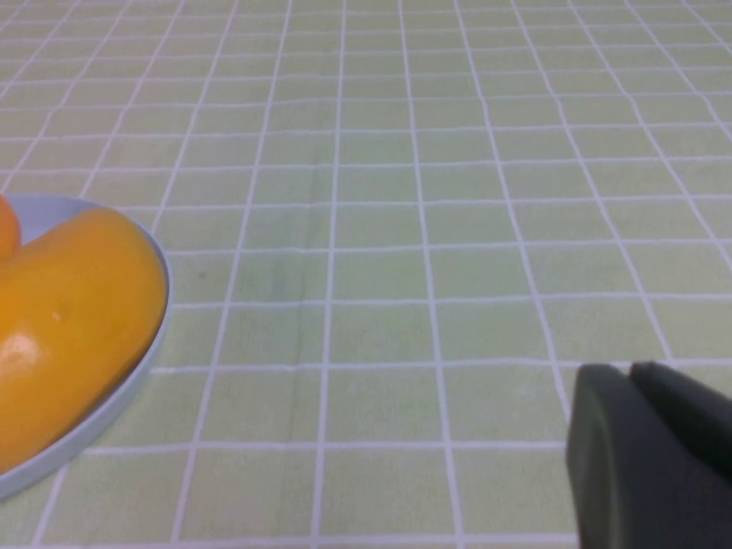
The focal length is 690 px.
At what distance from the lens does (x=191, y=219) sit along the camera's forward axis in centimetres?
38.5

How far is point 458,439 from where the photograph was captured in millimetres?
272

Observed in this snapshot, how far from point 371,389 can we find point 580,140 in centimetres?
24.0

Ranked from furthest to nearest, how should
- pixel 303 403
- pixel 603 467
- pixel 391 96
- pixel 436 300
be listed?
pixel 391 96 → pixel 436 300 → pixel 303 403 → pixel 603 467

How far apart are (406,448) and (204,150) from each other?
25.5cm

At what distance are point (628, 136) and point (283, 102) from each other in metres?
0.230

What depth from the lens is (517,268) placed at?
0.348m

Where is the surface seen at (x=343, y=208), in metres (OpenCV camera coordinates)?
(-0.011, -0.046, 0.390)

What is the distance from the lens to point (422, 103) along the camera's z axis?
479mm

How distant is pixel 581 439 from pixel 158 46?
1.752 ft

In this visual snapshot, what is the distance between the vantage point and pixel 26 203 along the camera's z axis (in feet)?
1.212

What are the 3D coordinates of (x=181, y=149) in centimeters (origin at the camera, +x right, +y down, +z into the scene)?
(-11.5, -8.9, 44.1)

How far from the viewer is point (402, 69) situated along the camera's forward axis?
1.706 feet

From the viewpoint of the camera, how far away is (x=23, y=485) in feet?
0.850

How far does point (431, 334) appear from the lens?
31.5cm

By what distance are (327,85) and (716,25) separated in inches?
12.82

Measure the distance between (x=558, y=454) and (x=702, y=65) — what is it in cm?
37.7

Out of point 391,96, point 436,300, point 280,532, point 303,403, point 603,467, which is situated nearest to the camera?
point 603,467

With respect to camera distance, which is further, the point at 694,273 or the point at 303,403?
the point at 694,273

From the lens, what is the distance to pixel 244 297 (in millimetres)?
336

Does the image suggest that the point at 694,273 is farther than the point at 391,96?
No

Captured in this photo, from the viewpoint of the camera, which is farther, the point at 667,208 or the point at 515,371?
the point at 667,208

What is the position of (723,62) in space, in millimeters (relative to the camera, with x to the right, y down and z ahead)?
(266, -168, 516)
